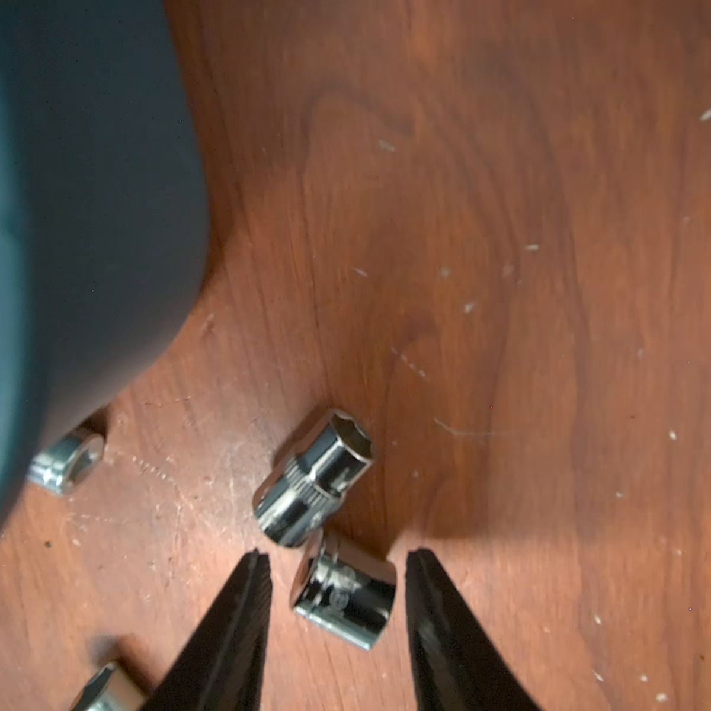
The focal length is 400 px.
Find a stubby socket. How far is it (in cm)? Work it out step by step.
Location: (298, 497)
Endpoints: (263, 531), (361, 429)
Apparent size = √((361 - 263)² + (531 - 429)²) = 141 px
Real size ≈ 3.1 cm
Depth = focal length × real size / apparent size = 400 × 3.1 / 141 = 8.8 cm
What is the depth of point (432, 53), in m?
0.078
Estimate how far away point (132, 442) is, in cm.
10.5
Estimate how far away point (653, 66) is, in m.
0.076
